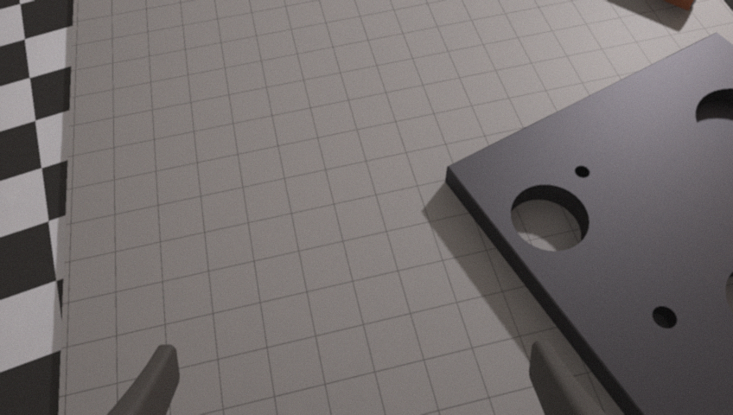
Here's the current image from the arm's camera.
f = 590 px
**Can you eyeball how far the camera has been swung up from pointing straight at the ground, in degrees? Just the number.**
31

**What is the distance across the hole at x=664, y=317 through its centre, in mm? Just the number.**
8

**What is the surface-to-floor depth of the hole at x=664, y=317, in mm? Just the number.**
7

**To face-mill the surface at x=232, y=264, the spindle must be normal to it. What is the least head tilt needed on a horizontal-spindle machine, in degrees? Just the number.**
90

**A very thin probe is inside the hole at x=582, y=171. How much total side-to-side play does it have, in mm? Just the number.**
6

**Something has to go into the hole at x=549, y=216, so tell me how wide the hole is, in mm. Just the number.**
30

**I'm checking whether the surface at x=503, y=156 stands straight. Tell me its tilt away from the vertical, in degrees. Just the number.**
90

